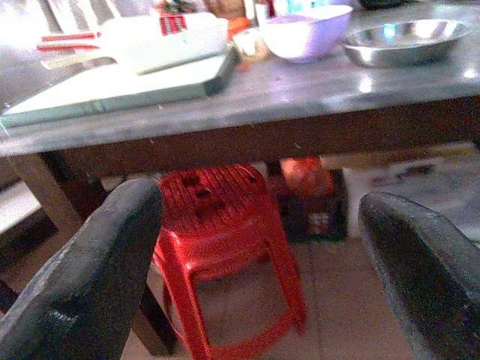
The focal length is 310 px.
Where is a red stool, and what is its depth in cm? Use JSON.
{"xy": [225, 217], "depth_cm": 63.0}
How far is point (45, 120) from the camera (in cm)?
48.5
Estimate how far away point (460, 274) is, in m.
0.061
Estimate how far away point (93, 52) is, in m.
0.523
